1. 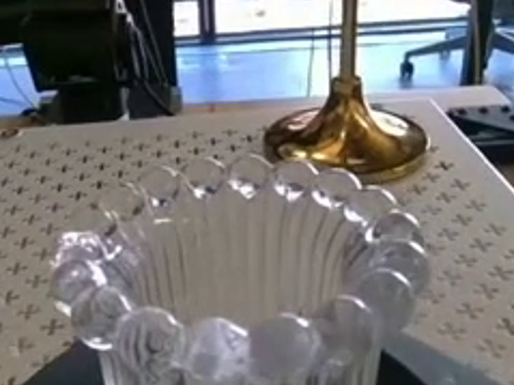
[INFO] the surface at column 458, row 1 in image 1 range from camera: 302.8 centimeters
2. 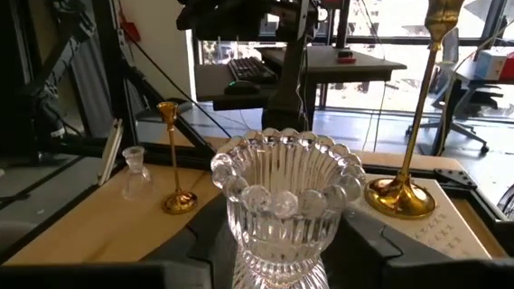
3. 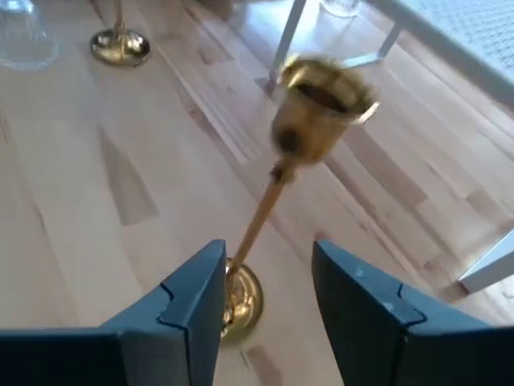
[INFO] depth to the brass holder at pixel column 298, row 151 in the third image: 11.8 centimeters
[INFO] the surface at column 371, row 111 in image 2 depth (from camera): 351.2 centimeters
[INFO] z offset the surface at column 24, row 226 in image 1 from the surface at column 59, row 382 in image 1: 17.1 centimeters
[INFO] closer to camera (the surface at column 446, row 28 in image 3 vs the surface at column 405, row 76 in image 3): The surface at column 446, row 28 in image 3
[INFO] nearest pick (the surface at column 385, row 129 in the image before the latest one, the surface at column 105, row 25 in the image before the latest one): The surface at column 105, row 25 in the image before the latest one
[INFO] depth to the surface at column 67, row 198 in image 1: 26.5 centimeters
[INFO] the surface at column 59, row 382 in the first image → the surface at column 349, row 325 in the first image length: 3.4 centimeters
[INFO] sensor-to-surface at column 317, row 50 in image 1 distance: 353.3 centimeters
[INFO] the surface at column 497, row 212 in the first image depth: 25.0 centimeters
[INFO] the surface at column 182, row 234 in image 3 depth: 28.1 centimeters
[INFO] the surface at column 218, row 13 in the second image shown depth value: 30.9 centimeters
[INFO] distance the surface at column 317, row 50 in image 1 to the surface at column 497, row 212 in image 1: 336.4 centimeters
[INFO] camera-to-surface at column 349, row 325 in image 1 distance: 8.0 centimeters
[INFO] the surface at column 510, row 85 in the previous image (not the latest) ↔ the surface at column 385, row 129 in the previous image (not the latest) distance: 134.0 centimeters
